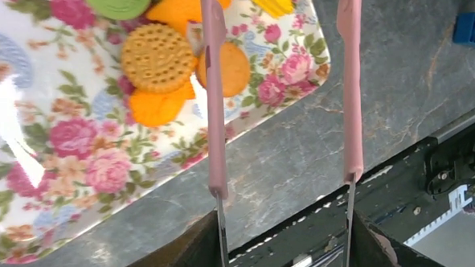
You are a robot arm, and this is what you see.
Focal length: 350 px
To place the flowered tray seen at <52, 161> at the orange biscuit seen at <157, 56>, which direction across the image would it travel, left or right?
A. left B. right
B

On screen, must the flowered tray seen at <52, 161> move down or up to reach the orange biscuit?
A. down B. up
B

